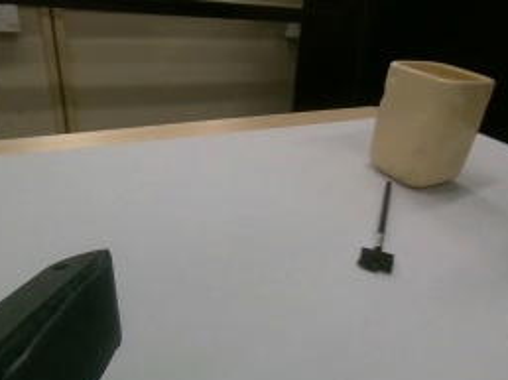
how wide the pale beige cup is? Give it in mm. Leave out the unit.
97
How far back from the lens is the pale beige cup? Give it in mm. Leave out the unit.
387
